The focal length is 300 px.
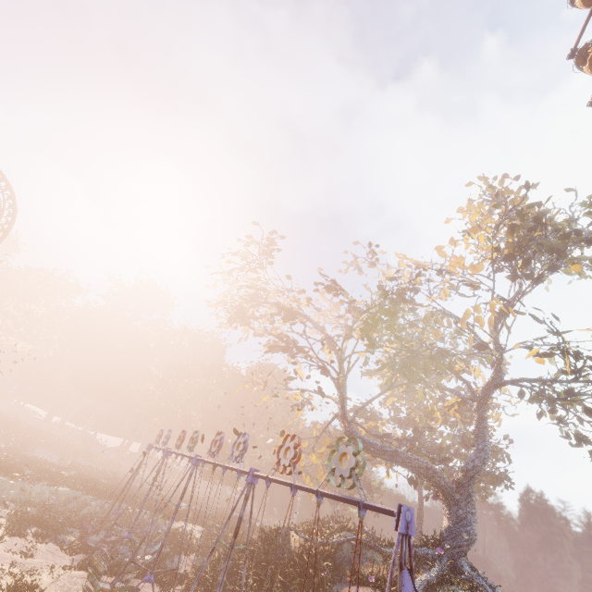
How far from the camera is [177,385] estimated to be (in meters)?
72.4

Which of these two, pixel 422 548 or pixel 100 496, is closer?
pixel 422 548

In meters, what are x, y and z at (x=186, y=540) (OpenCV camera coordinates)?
(-9.16, 20.44, 24.73)

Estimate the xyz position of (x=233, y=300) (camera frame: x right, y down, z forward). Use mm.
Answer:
(-7218, 481, 34219)

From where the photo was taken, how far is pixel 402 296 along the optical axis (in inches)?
920

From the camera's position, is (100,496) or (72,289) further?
(72,289)

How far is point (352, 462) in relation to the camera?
6.84m

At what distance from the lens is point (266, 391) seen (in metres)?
64.0

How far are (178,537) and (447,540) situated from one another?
68.0ft

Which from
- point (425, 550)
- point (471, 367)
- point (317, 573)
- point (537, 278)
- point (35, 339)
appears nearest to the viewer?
point (317, 573)

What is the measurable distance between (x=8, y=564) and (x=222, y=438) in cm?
1122

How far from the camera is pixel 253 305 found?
99.6 ft

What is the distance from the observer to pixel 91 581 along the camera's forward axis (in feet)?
39.6

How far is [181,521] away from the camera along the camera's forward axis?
29.0 meters

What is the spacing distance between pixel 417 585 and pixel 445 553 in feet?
12.9

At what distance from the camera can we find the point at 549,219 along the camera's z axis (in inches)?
974

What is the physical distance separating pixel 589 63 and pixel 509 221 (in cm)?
954

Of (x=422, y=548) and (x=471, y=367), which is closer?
(x=422, y=548)

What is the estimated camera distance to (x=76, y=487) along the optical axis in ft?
90.3

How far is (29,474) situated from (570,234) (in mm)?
48196

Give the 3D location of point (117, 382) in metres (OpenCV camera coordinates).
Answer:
(-38.89, 18.79, 64.31)

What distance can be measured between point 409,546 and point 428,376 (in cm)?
1351

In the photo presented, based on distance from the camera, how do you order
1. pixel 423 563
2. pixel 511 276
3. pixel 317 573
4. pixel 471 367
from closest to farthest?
pixel 317 573 → pixel 423 563 → pixel 511 276 → pixel 471 367
